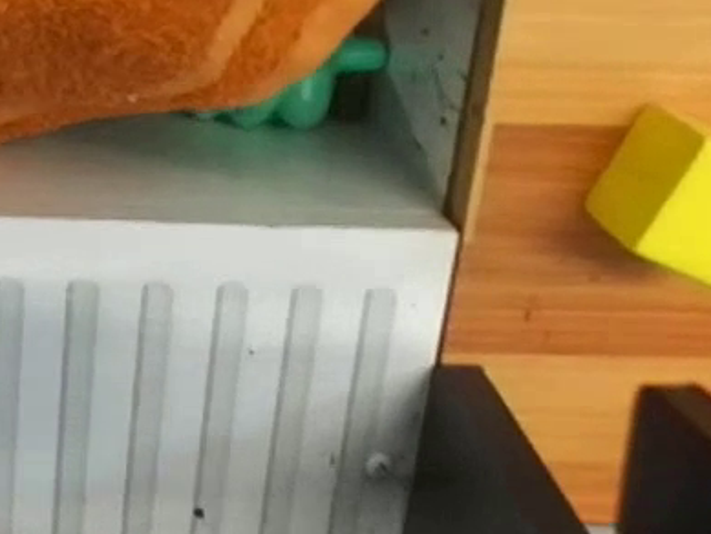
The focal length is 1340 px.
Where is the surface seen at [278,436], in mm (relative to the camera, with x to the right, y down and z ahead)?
(-18, 40, 323)

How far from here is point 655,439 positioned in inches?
6.32

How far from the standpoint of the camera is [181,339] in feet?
1.010

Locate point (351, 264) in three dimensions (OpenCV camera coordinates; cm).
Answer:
(-0.1, -0.1, 31.1)

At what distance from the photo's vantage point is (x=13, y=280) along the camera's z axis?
0.293m

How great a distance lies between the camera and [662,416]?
0.524 feet

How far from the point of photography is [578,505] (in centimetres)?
34.8

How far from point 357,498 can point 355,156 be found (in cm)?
8.4

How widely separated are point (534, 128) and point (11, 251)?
11.8 cm

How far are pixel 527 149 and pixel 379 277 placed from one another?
0.042 meters

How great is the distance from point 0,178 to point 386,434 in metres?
0.110

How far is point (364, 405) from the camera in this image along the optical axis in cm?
32.5

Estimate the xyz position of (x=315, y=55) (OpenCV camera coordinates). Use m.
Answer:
(-0.009, -0.045, 0.296)

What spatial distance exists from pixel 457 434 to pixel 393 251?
0.142 ft

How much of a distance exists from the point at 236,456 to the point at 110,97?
0.092 m

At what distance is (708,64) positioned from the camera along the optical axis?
12.50 inches

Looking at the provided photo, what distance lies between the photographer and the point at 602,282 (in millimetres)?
330

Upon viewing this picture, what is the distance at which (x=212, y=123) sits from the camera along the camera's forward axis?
1.138 feet
